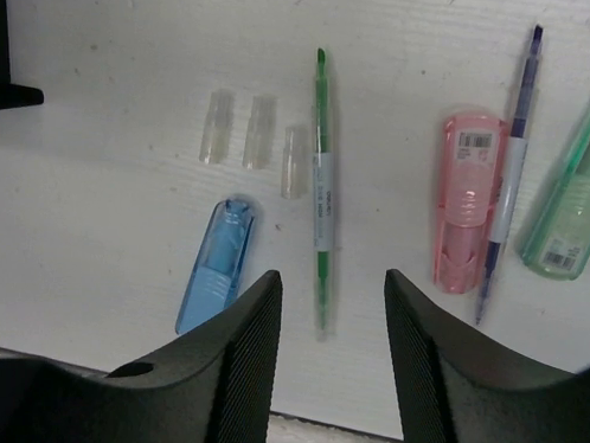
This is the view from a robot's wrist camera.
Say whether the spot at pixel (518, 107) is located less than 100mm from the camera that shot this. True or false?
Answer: False
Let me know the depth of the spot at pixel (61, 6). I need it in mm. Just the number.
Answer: 227
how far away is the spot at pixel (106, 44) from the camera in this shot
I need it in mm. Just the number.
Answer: 228
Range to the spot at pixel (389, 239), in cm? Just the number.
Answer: 22.6
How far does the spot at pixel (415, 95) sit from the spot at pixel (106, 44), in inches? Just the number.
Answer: 5.8
